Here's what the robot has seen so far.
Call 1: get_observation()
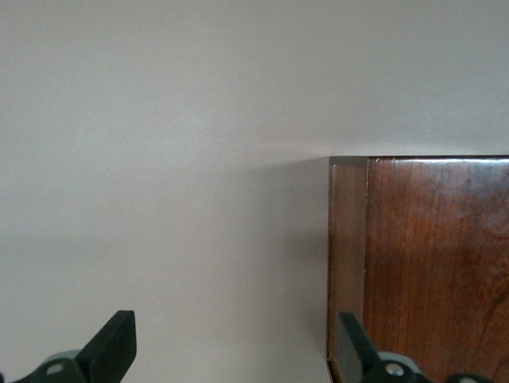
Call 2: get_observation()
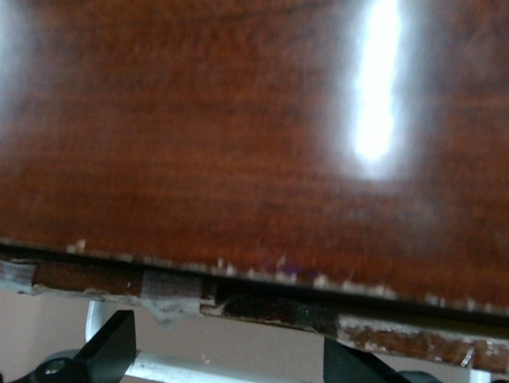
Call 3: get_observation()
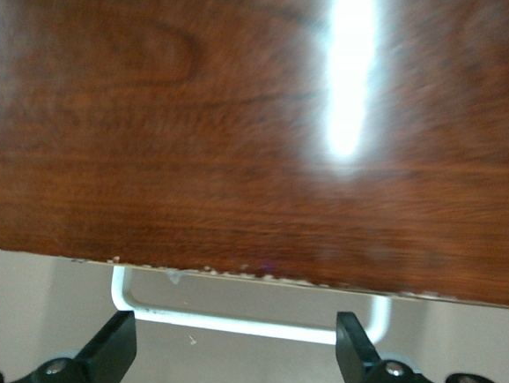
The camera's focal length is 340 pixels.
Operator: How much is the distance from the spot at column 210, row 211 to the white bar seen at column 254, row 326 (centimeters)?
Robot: Around 8.3 centimeters, point to point.
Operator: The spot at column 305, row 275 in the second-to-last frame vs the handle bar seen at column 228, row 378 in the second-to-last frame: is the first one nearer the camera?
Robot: Yes
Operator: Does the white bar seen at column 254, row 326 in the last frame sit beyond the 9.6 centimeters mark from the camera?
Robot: Yes
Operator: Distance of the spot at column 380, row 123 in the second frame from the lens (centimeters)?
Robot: It's roughly 9.6 centimeters from the lens.
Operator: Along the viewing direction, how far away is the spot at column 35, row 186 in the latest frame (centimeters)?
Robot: 16.8 centimeters from the camera.
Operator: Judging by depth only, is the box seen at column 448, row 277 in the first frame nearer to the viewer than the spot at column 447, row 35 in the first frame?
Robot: Yes
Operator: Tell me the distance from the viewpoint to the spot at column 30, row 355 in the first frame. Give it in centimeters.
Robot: The spot at column 30, row 355 in the first frame sits about 59.1 centimeters away.
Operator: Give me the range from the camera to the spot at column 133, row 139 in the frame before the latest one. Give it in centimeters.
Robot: The camera is 10.6 centimeters from the spot at column 133, row 139 in the frame before the latest one.
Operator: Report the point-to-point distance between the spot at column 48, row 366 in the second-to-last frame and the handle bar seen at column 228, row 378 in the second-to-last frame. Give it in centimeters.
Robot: Approximately 16.8 centimeters.
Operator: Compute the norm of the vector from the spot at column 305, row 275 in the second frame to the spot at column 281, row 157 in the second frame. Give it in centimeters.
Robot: Roughly 3.3 centimeters in a straight line.
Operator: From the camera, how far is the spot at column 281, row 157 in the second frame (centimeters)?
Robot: The camera is 9.8 centimeters from the spot at column 281, row 157 in the second frame.
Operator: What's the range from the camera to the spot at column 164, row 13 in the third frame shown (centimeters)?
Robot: Maybe 18.0 centimeters.
